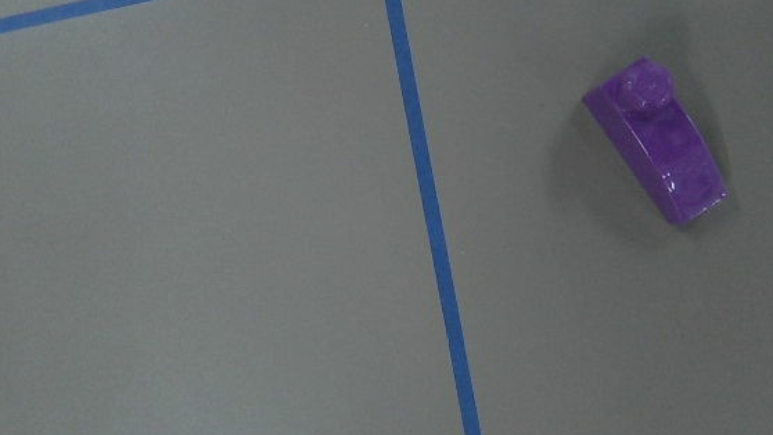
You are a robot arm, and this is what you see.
From one end to the other, the purple block at (658, 140) is roughly 0.09m.
Width-wise, the purple block at (658, 140) comes in at 0.04m.
The camera is separated from the purple block at (658, 140) by 0.36m.
